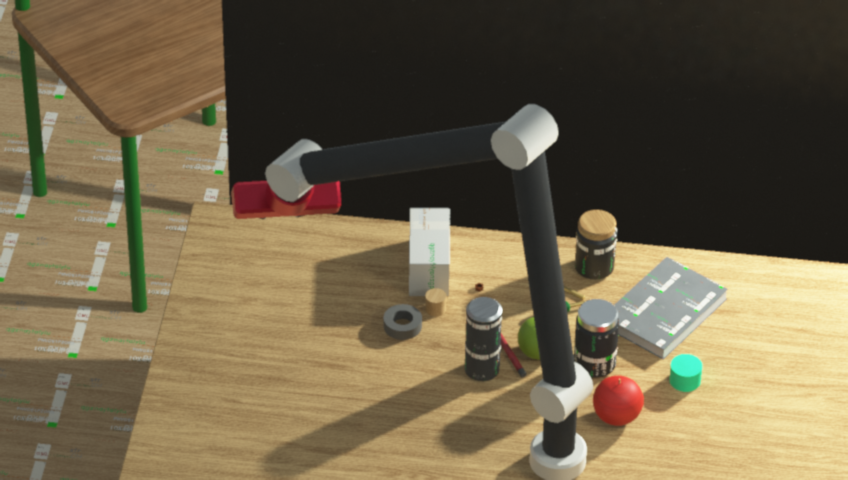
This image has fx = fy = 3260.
What depth would a depth sensor at the camera report for the jar at (595, 245), in cm?
=> 501 cm
Please determine how far apart pixel (336, 144) and the cylinder at (435, 302) are. Give it in cm.
=> 62 cm
What's the range from the camera to the box at (429, 250), in cm?
=> 501 cm
Give me the range from the camera to the cylinder at (435, 302). Give it in cm.
=> 498 cm
Which one is less deep in the scene, pixel (336, 144) or pixel (626, 398)?
=> pixel (626, 398)
Tell me how far it is between the box at (429, 250) and the jar at (595, 245). Give it in cm.
=> 26 cm
